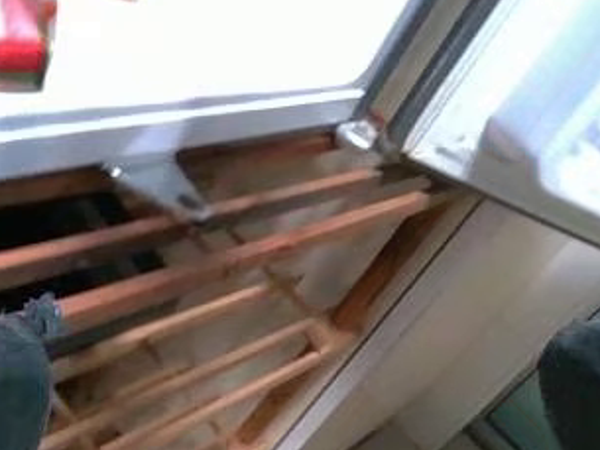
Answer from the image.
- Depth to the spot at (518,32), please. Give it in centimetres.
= 45.7
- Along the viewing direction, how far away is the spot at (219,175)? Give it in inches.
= 17.2
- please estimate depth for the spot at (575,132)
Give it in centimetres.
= 42.5
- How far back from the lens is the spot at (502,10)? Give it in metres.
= 0.451
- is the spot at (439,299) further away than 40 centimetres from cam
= Yes.
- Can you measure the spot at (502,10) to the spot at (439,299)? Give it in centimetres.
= 33.3
